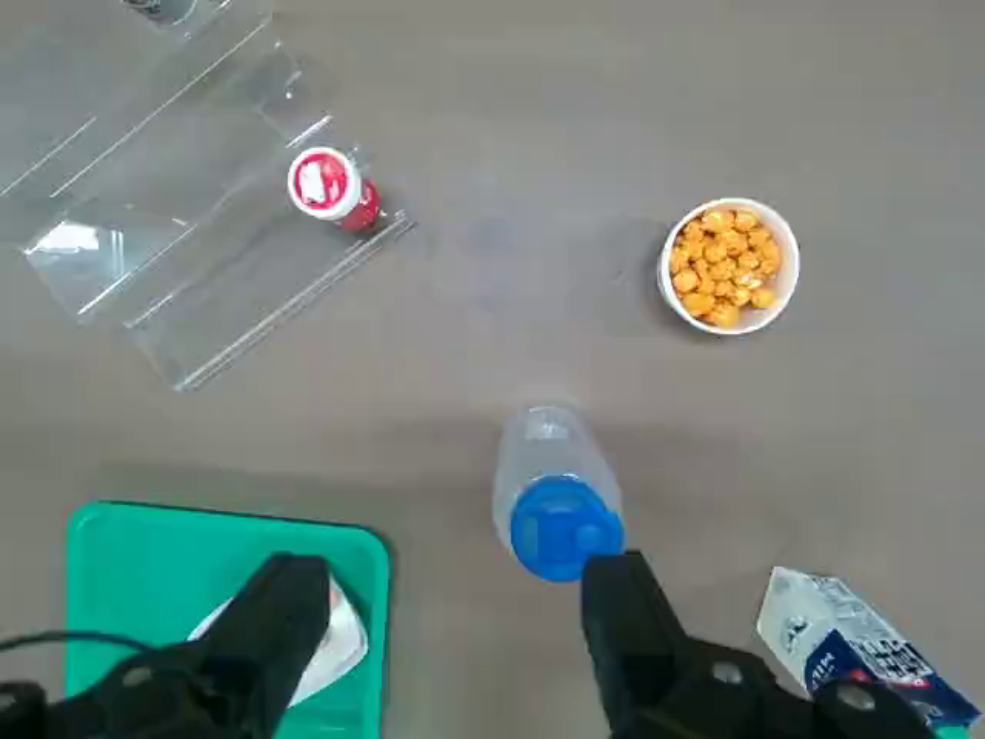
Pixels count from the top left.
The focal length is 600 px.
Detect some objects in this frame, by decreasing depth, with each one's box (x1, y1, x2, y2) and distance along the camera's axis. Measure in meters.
1. green plastic tray: [66, 502, 389, 739], 0.623 m
2. orange snack ball: [705, 300, 740, 328], 0.522 m
3. orange snack ball: [730, 286, 751, 308], 0.521 m
4. orange snack ball: [733, 271, 763, 289], 0.519 m
5. orange snack ball: [682, 293, 716, 317], 0.518 m
6. orange snack ball: [751, 288, 776, 309], 0.518 m
7. orange snack ball: [708, 257, 737, 280], 0.516 m
8. orange snack ball: [748, 226, 771, 248], 0.516 m
9. orange snack ball: [669, 246, 690, 274], 0.515 m
10. orange snack ball: [703, 242, 726, 265], 0.515 m
11. orange snack ball: [733, 208, 759, 232], 0.513 m
12. orange snack ball: [702, 208, 734, 232], 0.513 m
13. orange snack ball: [673, 268, 700, 294], 0.513 m
14. red and white bottle: [288, 146, 382, 231], 0.470 m
15. clear bottle blue lid: [511, 476, 625, 582], 0.354 m

